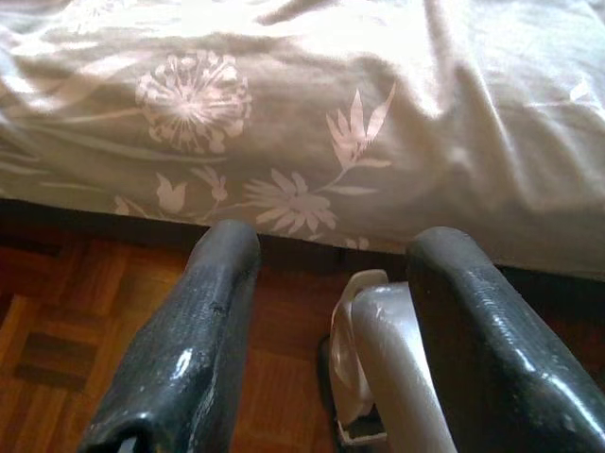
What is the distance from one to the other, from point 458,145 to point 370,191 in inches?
2.75

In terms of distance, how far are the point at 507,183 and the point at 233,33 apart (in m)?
0.224

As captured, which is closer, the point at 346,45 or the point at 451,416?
the point at 451,416

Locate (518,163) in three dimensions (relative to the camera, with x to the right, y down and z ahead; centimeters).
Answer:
(14.8, -4.4, 26.1)

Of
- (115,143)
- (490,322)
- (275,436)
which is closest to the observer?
(490,322)

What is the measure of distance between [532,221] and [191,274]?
11.23 inches

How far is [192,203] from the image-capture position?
356 millimetres

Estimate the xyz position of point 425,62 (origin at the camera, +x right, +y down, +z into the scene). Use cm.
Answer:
(8.5, -11.5, 26.5)

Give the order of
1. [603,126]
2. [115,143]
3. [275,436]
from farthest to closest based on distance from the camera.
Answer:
1. [275,436]
2. [115,143]
3. [603,126]

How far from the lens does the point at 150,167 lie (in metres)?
0.321

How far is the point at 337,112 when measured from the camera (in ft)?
0.888

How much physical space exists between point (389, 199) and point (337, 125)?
2.75 inches

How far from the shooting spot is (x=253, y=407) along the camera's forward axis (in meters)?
0.603

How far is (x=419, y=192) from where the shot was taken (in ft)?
0.930

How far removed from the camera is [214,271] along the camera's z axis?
7.2cm

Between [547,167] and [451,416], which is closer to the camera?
[451,416]

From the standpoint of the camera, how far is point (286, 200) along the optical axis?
329 mm

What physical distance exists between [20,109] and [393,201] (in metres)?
0.298

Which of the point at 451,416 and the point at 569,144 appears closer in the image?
the point at 451,416

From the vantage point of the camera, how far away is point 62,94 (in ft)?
0.945

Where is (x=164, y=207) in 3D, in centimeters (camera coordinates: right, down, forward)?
(-13.3, -1.9, 36.3)

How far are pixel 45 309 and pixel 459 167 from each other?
717 millimetres

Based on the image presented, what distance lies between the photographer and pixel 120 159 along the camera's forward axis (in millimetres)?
316
